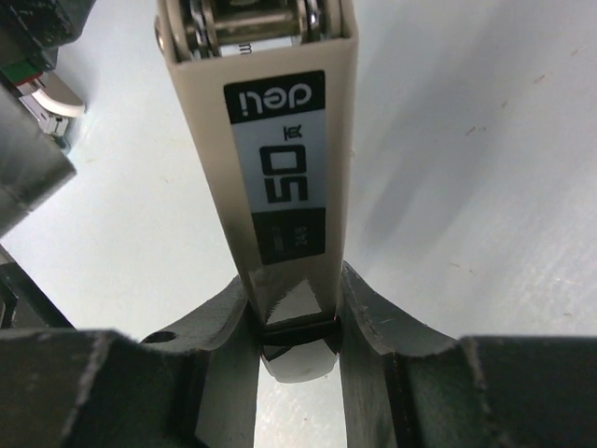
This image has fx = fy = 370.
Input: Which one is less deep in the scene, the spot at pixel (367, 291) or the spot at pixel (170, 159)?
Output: spot at pixel (367, 291)
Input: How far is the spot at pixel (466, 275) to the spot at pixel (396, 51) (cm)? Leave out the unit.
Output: 11.1
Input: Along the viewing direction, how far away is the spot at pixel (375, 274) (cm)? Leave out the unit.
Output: 18.9
